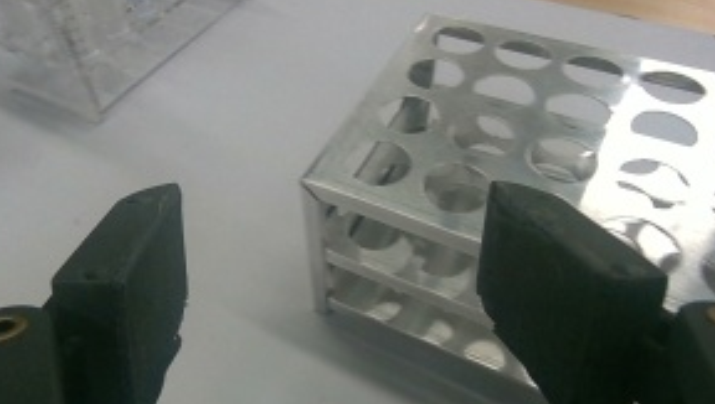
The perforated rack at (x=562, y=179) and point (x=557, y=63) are 5.6 cm apart.
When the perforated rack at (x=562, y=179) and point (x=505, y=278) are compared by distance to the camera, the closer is point (x=505, y=278).
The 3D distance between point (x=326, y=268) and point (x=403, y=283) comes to 3.1 cm.
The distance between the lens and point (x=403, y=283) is 16.9 cm.
